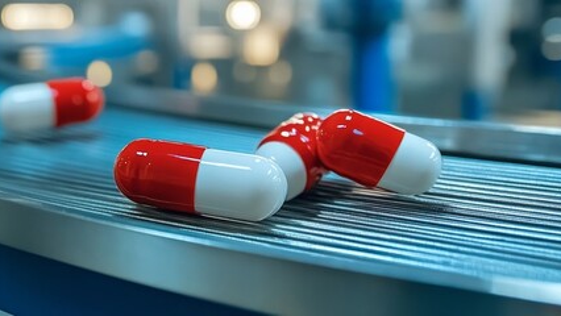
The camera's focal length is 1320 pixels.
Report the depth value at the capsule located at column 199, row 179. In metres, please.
About 0.142 metres
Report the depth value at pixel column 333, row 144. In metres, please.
About 0.153 metres
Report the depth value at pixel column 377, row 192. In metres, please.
About 0.158 metres
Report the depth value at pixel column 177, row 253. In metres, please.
About 0.132 metres
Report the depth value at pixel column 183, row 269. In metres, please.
About 0.132 metres
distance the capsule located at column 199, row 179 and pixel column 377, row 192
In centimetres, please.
About 2.7 centimetres
